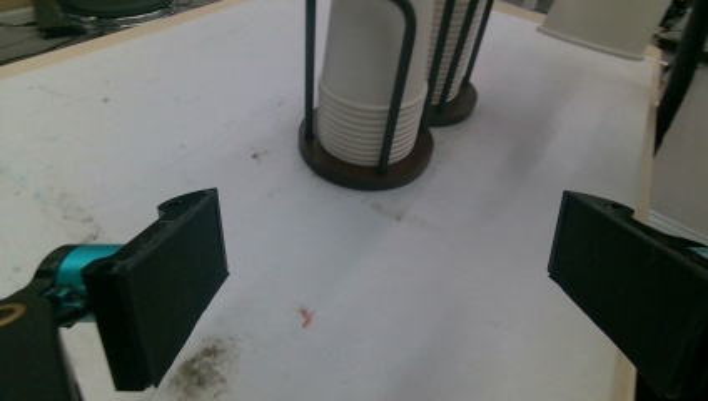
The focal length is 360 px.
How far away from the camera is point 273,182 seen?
0.259 meters

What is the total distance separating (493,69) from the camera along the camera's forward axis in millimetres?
415

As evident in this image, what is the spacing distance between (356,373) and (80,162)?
240 millimetres

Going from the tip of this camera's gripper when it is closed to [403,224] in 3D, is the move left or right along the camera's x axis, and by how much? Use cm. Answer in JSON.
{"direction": "right", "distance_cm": 2.3}

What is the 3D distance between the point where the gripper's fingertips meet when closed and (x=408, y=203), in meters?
0.146

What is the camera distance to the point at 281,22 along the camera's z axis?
1.497ft

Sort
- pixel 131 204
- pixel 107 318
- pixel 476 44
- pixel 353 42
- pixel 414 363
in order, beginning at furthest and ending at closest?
pixel 476 44 → pixel 131 204 → pixel 353 42 → pixel 414 363 → pixel 107 318

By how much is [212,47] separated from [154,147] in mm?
176

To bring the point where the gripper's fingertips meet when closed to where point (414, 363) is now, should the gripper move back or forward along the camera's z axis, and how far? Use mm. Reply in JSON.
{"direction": "forward", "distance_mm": 67}

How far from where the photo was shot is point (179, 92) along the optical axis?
329 mm

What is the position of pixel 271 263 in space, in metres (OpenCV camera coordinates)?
(-0.049, 0.037, 0.213)

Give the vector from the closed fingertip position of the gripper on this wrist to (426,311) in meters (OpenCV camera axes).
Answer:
(0.030, 0.054, 0.087)

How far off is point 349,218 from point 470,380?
4.61 inches

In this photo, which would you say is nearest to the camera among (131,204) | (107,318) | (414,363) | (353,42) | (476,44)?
(107,318)

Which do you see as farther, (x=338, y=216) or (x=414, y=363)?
(x=338, y=216)

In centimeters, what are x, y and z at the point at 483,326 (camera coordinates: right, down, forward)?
(7.0, 6.9, 19.7)

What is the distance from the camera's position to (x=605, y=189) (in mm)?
285

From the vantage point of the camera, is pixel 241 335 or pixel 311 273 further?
pixel 311 273

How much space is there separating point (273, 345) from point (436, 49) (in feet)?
0.708

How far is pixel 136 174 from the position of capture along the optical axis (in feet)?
0.833

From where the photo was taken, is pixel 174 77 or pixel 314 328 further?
pixel 174 77

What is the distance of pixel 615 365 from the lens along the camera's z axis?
18.9cm

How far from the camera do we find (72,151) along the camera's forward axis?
26.5 centimetres

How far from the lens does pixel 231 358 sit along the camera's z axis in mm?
175

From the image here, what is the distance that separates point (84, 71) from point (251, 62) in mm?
154

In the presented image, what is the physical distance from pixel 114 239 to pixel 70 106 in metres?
0.165

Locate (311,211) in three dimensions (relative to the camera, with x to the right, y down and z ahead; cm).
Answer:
(-2.9, 0.7, 24.4)
